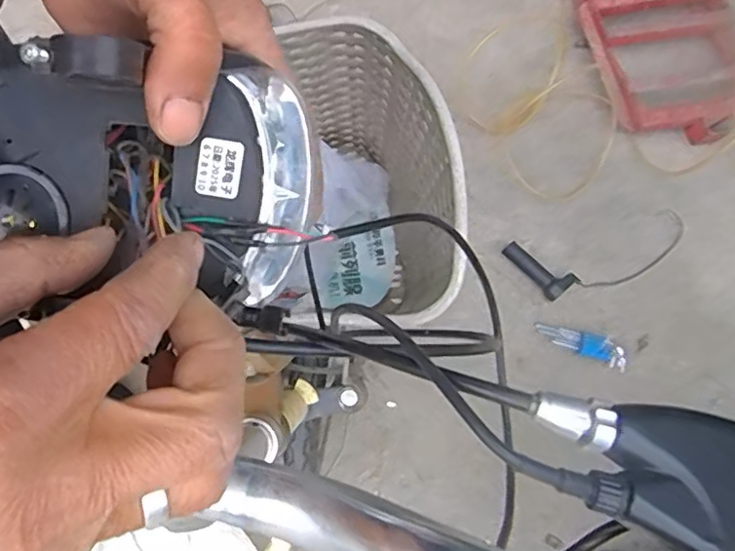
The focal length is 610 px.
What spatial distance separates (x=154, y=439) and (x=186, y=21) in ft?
0.405

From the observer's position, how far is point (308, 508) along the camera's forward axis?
198 millimetres

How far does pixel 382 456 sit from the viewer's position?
4.035ft

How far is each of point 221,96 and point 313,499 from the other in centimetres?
13.8

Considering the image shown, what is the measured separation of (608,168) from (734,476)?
1329 millimetres

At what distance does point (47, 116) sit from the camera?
0.199 m

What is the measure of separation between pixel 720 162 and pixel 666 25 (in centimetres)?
32.7

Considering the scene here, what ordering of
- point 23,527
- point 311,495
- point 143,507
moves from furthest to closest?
point 311,495 > point 143,507 > point 23,527

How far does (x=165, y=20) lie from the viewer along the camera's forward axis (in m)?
0.178

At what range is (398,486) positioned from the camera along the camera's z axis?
1235mm

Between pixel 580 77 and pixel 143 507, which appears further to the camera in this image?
pixel 580 77

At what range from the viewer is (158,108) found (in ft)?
0.614

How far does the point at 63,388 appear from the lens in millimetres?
133

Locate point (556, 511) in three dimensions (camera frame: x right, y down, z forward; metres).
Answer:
(0.336, 0.439, 1.260)

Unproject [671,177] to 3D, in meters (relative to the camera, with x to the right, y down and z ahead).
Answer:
(0.598, -0.203, 1.380)

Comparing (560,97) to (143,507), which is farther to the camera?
(560,97)

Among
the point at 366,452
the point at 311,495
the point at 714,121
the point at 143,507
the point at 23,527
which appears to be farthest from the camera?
the point at 714,121

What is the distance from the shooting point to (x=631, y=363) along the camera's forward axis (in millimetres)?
1282

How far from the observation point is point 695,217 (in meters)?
1.369

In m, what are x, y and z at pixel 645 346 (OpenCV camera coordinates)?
(0.507, 0.130, 1.289)

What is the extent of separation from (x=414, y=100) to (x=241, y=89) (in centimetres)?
28.6

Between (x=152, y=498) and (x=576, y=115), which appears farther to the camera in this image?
(x=576, y=115)

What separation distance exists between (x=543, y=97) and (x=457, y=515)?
82.2cm
